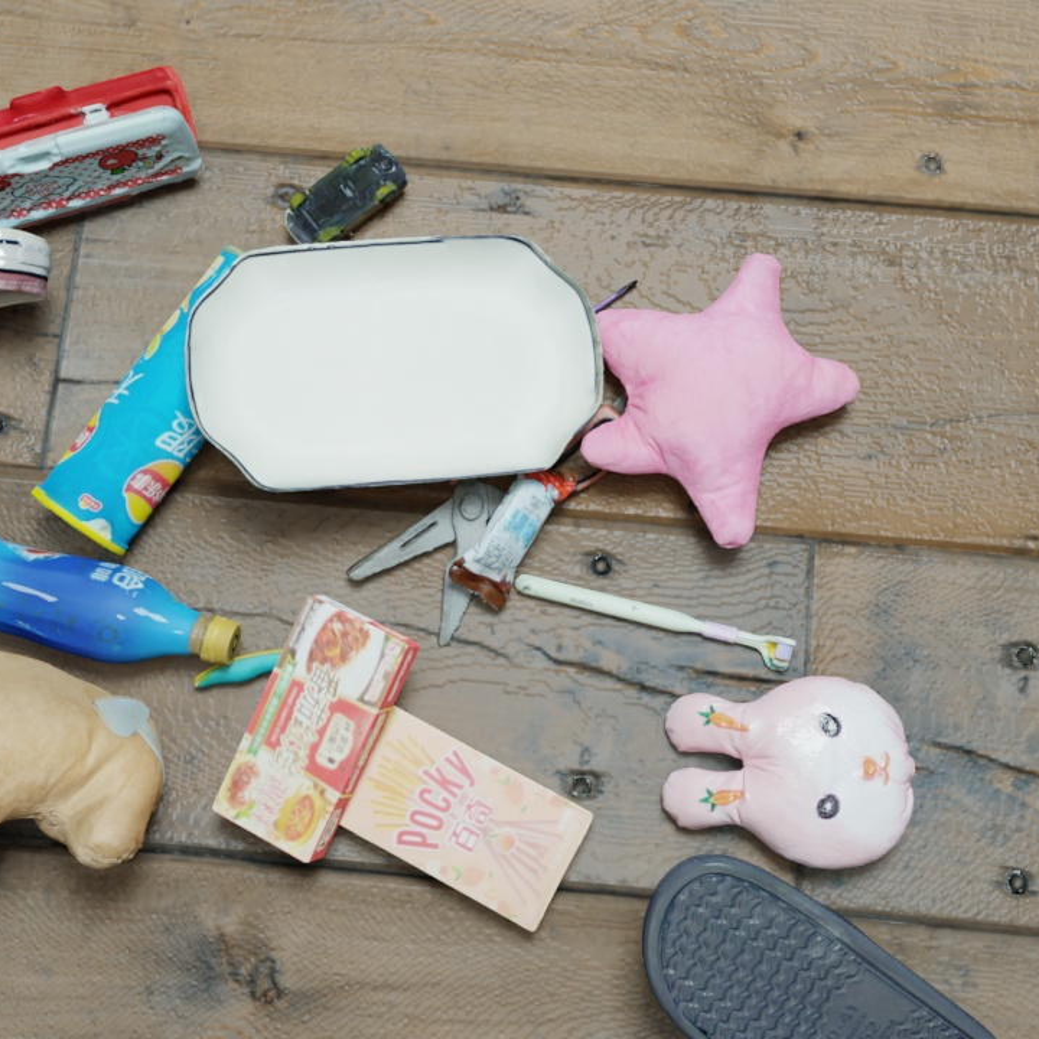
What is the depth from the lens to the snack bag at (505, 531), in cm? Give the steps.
Opposite edges: (554, 470), (478, 597)
Physical span across the view ≈ 9.8 cm
Apparent span = √((554 − 478)² + (597 − 470)²) = 148 px
Focal length ≈ 1320 px
Distance = focal length × physical span / apparent span = 1320 × 9.8 / 148 = 87.4 cm
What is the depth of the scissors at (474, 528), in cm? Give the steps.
Opposite edges: (364, 580), (611, 392)
Physical span across the view ≈ 21.0 cm
Apparent span = √((611 − 364)² + (580 − 392)²) = 310 px
Distance = focal length × physical span / apparent span = 1320 × 21.0 / 310 = 89.4 cm
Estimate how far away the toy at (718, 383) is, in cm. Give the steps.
Opposite edges: (772, 255), (613, 472)
Physical span across the view ≈ 18.0 cm
Apparent span = √((772 − 613)² + (472 − 255)²) = 269 px
Distance = focal length × physical span / apparent span = 1320 × 18.0 / 269 = 88.3 cm
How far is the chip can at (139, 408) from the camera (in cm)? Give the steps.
Opposite edges: (240, 252), (41, 504)
Physical span across the view ≈ 21.4 cm
Apparent span = √((240 − 41)² + (504 − 252)²) = 321 px
Distance = focal length × physical span / apparent span = 1320 × 21.4 / 321 = 88.0 cm
